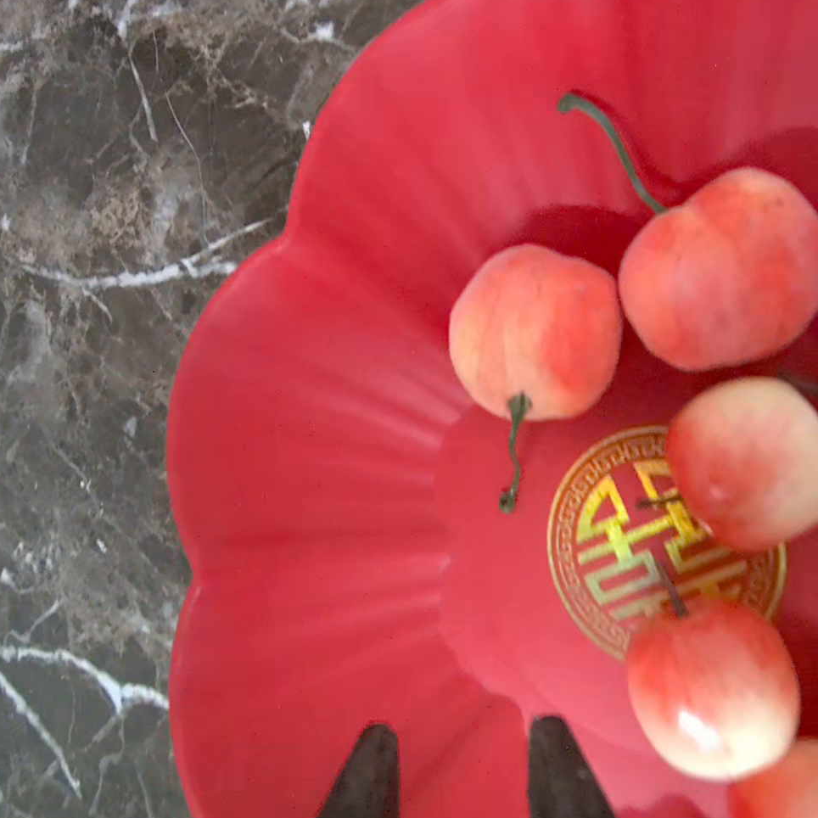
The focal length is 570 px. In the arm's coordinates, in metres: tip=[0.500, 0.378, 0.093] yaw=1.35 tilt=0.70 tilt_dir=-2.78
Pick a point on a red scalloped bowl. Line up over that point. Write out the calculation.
Red scalloped bowl: at (340, 468)
Spot straight below the gripper: (573, 648)
Gap right in the picture ≈ -0.065 m
Gap up in the picture ≈ 0.046 m
Picture right, in the arm's axes = (cos(yaw), sin(yaw)) = (cos(1.35), sin(1.35)) = (0.219, 0.976)
Picture up, in the arm's axes = (-sin(yaw), cos(yaw)) = (-0.976, 0.219)
Move = gap right × picture right + gap up × picture up = -0.065 × (0.219, 0.976) + 0.046 × (-0.976, 0.219) = (-0.059, -0.053) m
New position = tip + move = (0.500, 0.378) + (-0.059, -0.053) = (0.441, 0.325) m
Length of the move = √((-0.059)² + (-0.053)²) = 0.079 m
Lined up to begin with (within 0.02 m)? 0.079 ≥ 0.02, so no
